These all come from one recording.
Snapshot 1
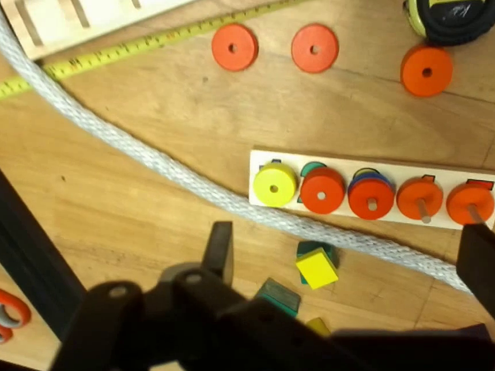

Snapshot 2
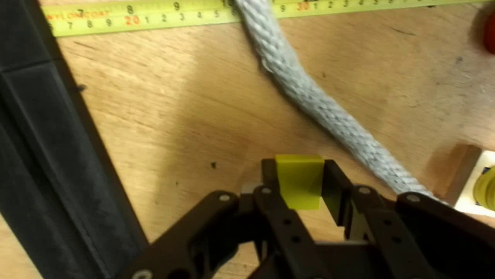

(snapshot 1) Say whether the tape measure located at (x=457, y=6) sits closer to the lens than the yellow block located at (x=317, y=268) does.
Yep

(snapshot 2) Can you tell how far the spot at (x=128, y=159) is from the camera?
18.2 centimetres

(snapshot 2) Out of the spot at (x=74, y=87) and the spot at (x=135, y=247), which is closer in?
The spot at (x=74, y=87)

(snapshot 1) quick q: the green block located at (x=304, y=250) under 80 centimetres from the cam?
Yep

